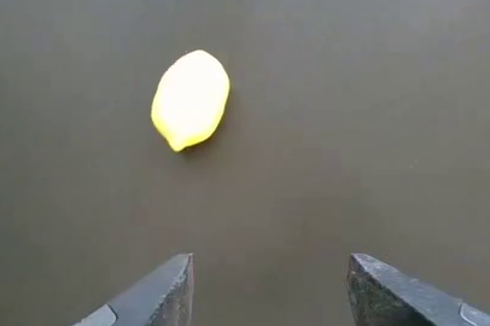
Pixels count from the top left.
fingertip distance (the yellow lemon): 198 millimeters
